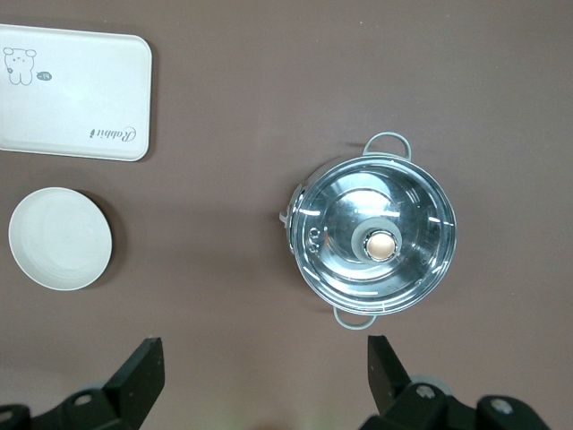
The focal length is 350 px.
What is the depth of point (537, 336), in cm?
65.0
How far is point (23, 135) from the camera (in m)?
0.648
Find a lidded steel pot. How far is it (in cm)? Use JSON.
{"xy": [375, 235], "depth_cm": 46.0}
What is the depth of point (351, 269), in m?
0.576
